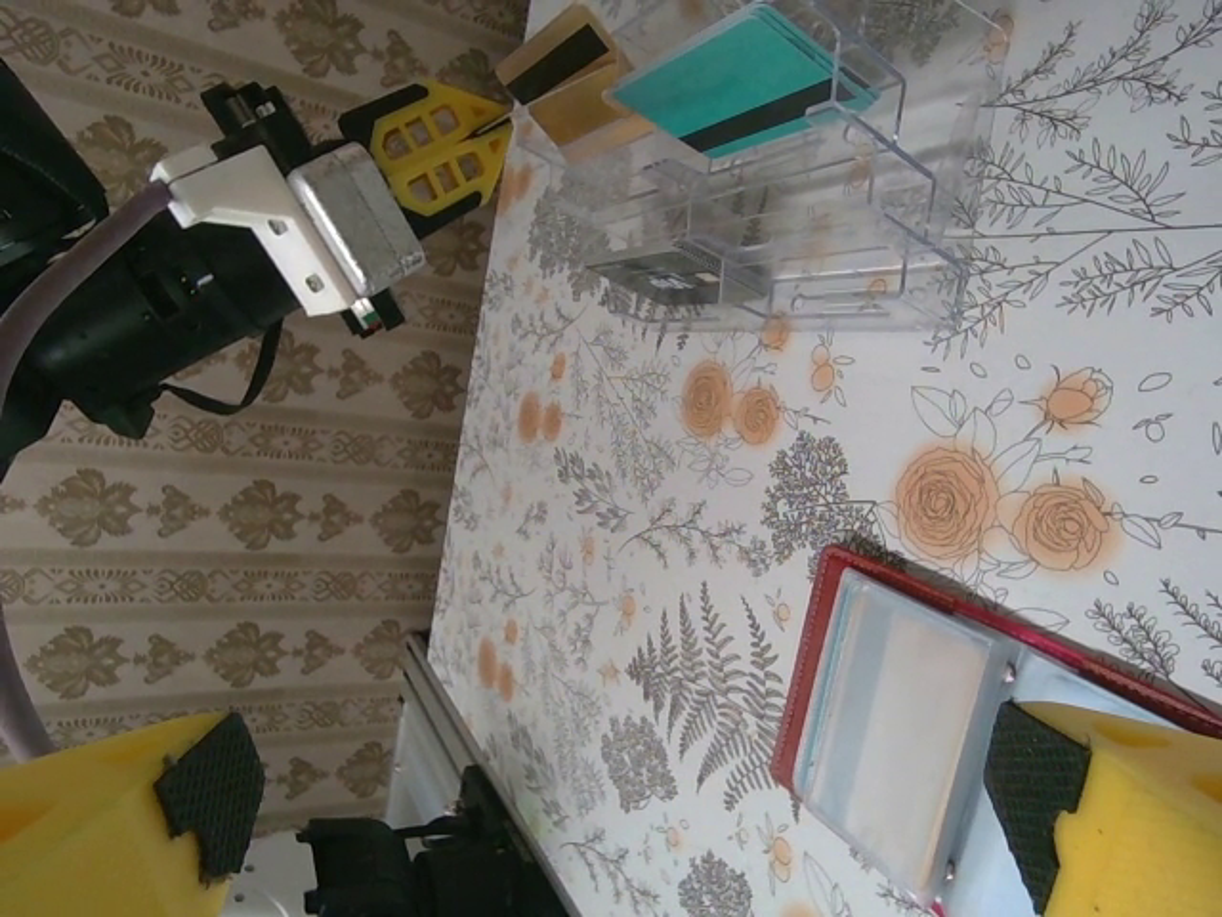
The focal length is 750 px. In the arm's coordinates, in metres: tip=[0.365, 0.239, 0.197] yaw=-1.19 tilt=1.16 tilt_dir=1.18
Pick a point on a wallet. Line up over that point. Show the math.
Wallet: pixel (894, 715)
Spot straight below the gripper: right of the image
Error right in the image ≈ -0.100 m
Error up in the image ≈ -0.013 m
Image right, in the arm's axes = (cos(yaw), sin(yaw)) = (cos(-1.19), sin(-1.19)) = (0.372, -0.928)
Image up, in the arm's axes = (-sin(yaw), cos(yaw)) = (0.928, 0.372)
Move = error right × image right + error up × image up = -0.100 × (0.372, -0.928) + (-0.013) × (0.928, 0.372) = (-0.049, 0.088) m
Target = tip + move = (0.365, 0.239) + (-0.049, 0.088) = (0.316, 0.327) m
Length of the move = √((-0.049)² + 0.088²) = 0.101 m
Lined up before the move (within 0.02 m)? 0.101 ≥ 0.02, so no
